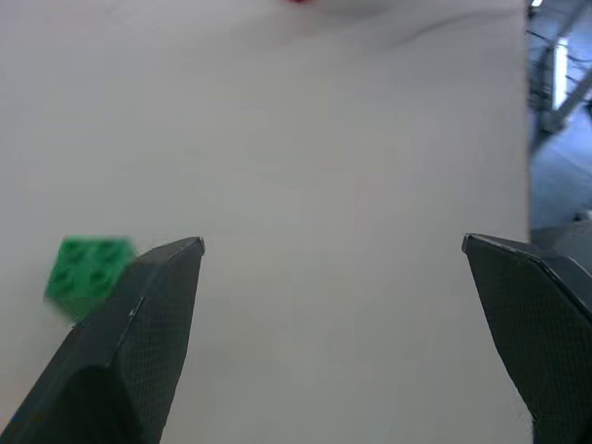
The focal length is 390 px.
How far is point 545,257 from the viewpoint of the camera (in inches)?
2.91

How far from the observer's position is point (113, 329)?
60 mm

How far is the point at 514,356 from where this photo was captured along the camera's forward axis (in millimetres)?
81

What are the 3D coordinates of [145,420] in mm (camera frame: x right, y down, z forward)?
(-26, 34, 64)

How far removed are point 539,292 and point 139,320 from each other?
7.2 centimetres

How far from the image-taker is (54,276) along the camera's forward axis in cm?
15.8

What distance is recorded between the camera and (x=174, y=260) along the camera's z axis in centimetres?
8.1

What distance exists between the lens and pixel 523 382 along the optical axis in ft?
0.26

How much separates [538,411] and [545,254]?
30mm

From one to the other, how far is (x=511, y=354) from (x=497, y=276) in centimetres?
1.7

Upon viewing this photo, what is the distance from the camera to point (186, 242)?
9.6 centimetres

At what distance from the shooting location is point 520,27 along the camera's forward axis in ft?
1.32

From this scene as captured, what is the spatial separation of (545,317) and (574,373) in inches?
0.41

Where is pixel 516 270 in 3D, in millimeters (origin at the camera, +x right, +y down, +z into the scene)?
(45, 10, 77)

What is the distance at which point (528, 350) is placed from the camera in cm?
7.6

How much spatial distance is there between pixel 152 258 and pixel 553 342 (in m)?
0.08

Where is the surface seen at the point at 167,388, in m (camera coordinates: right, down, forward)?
(-0.025, 0.032, 0.074)
